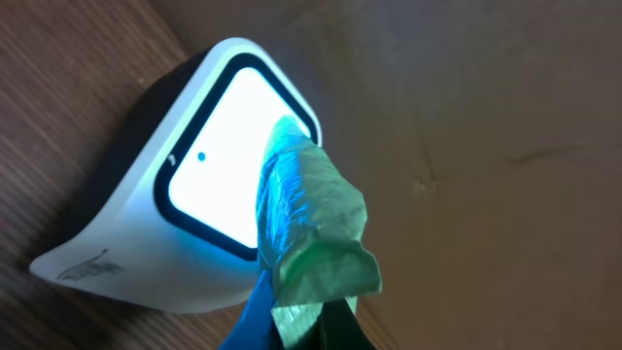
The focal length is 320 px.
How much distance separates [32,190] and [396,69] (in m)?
0.199

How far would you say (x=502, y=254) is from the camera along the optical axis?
0.237m

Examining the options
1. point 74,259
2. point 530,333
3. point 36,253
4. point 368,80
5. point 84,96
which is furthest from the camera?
point 530,333

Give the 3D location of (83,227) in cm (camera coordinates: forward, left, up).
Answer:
(11.1, 8.0, -1.9)

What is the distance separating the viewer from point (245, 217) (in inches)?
5.43

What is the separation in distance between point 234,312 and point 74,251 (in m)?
0.113

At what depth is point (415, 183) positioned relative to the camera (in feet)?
0.759

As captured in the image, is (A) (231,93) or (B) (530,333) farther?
(B) (530,333)

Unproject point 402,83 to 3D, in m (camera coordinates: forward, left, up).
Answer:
(0.196, -0.059, 0.056)

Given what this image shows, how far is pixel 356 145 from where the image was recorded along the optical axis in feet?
0.763

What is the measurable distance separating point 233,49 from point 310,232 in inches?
3.65

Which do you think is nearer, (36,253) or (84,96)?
(36,253)

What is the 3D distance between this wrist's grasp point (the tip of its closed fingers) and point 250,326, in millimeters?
36

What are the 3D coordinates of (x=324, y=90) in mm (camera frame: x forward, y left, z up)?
(218, -11, 57)

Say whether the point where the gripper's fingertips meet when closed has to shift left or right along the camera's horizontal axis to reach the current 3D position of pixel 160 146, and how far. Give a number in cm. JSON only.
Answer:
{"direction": "left", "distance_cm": 5.3}

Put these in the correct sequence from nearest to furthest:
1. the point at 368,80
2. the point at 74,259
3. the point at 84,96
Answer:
the point at 74,259, the point at 84,96, the point at 368,80

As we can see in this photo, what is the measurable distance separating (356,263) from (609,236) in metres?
0.223

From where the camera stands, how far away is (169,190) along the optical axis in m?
0.116

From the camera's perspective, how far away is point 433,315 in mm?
303

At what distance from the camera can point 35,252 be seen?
136 millimetres

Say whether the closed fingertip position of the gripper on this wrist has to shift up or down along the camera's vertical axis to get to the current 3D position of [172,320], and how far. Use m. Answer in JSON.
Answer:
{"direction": "down", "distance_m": 0.045}

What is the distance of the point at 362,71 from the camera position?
201 mm

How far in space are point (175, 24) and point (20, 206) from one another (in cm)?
15.3

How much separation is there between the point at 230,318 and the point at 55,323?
0.299ft

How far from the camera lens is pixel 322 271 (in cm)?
7.0

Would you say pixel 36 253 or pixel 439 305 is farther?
pixel 439 305

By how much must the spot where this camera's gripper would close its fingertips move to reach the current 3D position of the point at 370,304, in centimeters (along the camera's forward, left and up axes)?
(23.4, -6.6, -10.2)
